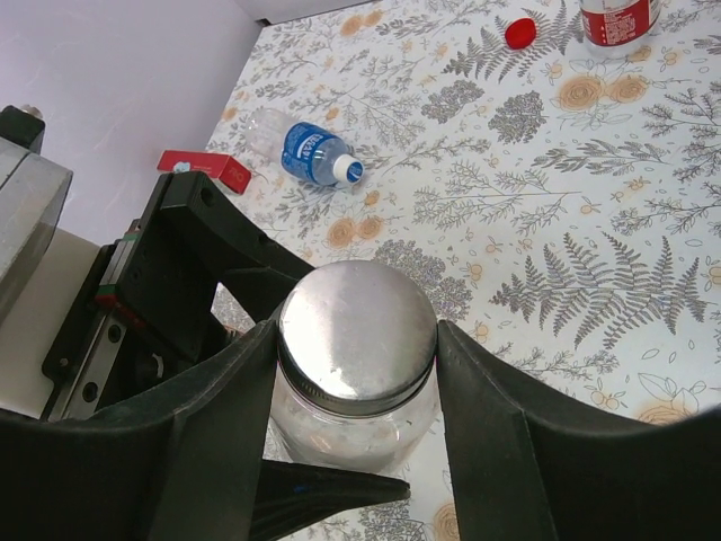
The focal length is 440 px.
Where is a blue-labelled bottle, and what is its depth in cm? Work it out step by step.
Pixel: (313, 154)
Edges: (291, 175), (316, 126)
Size in pixels = √((316 − 291)² + (175 − 126)²) = 55 px
Real size ≈ 6.6 cm
Depth = focal length × real size / size in pixels = 440 × 6.6 / 55 = 52.8 cm
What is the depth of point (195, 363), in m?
0.181
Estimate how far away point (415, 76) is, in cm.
55.7
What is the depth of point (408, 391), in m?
0.137
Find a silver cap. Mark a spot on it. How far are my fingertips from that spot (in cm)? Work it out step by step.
Where the fingertips would meet: pixel (356, 332), depth ≈ 14.9 cm
Silver cap: pixel (356, 348), depth ≈ 13.9 cm
Forward = object depth − fingertip depth = 13.9 − 14.9 = -1.0 cm
Right of the fingertips ≈ 0.0 cm
Down from the fingertips ≈ 0.4 cm
Straight-line distance = √(forward² + right² + down²) = √((-1.0)² + 0.0² + 0.4²) = 1.1 cm
